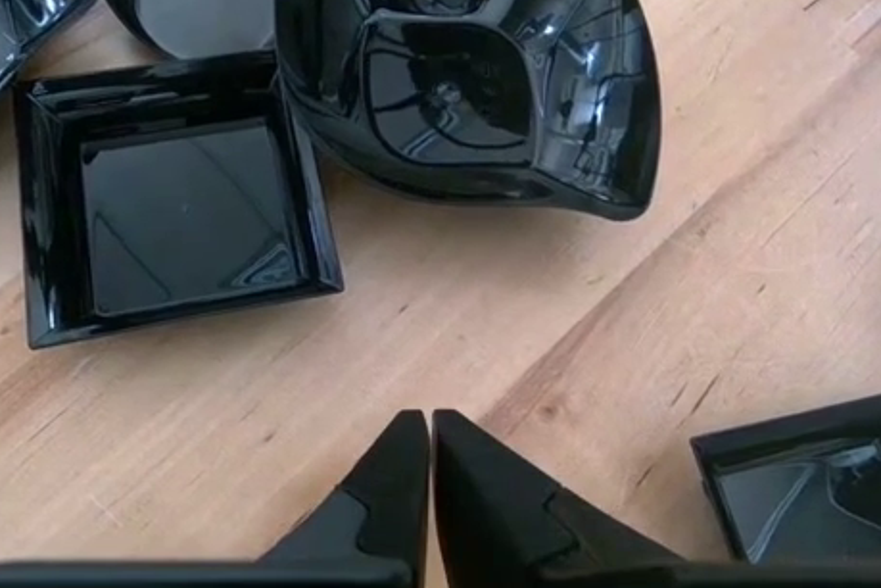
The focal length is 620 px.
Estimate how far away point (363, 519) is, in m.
0.067
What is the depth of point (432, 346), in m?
0.142
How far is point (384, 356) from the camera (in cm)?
14.0
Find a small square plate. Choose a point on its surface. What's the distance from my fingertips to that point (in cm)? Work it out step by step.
Where the fingertips would meet: at (433, 444), depth: about 11.0 cm
Small square plate: at (175, 214), depth: about 14.4 cm
Forward = object depth - fingertip depth = 14.4 - 11.0 = 3.4 cm
Right of the fingertips: about -5.7 cm
Down from the fingertips: about -4.7 cm
Distance = sqrt(forward^2 + right^2 + down^2) = sqrt(3.4^2 + (-5.7)^2 + (-4.7)^2) = 8.1 cm
